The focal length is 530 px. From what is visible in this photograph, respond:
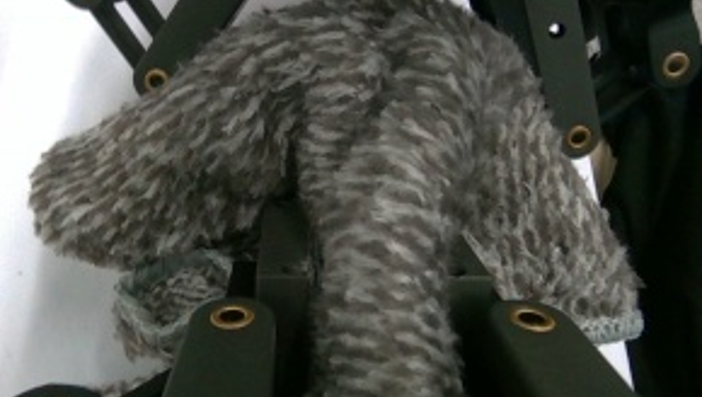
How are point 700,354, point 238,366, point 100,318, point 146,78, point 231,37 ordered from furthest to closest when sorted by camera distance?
1. point 700,354
2. point 100,318
3. point 146,78
4. point 231,37
5. point 238,366

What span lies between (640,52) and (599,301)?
5.0cm

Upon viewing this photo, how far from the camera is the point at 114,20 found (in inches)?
4.15

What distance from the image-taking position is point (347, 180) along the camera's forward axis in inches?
3.13

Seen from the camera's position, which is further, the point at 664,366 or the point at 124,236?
the point at 664,366

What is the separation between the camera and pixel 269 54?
8.4cm

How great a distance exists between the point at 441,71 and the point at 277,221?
1.43 inches

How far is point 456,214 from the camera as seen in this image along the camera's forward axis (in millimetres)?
87

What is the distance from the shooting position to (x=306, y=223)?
8.9 cm

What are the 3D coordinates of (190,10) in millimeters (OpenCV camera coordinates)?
(-33, -38, 104)

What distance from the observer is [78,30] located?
158 millimetres

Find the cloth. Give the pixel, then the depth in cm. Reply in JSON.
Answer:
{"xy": [371, 260], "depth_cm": 7.4}

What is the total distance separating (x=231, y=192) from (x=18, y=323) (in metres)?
0.083

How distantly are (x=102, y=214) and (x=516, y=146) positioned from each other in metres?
0.071

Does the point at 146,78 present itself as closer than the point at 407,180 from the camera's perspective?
No

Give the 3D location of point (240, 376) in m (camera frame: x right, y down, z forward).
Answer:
(-0.013, 0.020, 0.059)

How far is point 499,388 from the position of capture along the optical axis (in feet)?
0.231

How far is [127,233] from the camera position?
87mm
